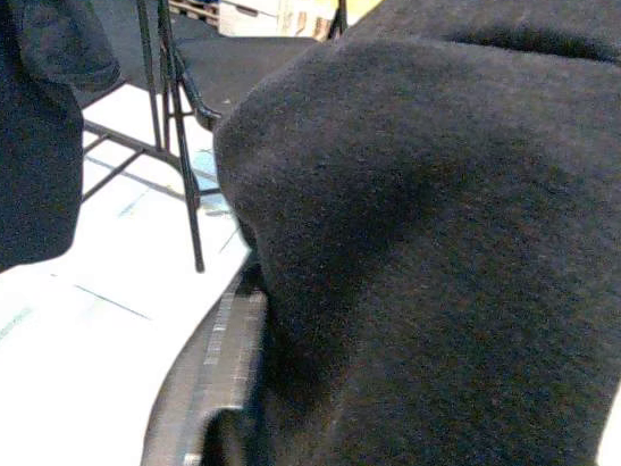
How much more distant from the viewpoint is the point at (27, 334) than the point at (24, 451)? (Unit: millimeters)
Answer:
120
How much more distant from the viewpoint is the point at (219, 91) than the point at (345, 419)? (Unit: millimeters)
Answer:
768
Under 40 millimetres from the camera, the point at (476, 84)?
Answer:
Nope.
How far away does the point at (278, 268) sit from the point where this was shot? (Unit: millimeters)
Answer:
76
Give the depth of the point at (233, 185) relative to the camera. (Unit: millimeters)
Answer:
83
I'm wondering how far the point at (24, 451) is from the point at (345, 419). (Unit: millimeters)
Answer:
858
